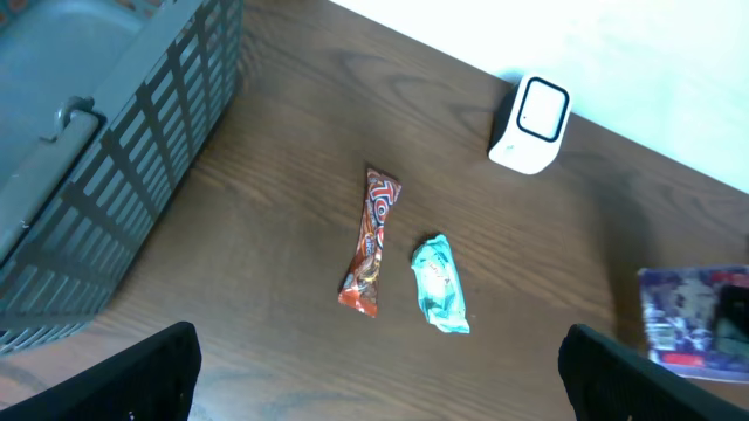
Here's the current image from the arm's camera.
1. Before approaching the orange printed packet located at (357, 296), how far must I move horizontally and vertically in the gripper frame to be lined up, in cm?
2.3 centimeters to the left; 21.9 centimeters down
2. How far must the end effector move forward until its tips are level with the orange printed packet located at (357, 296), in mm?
about 291 millimeters
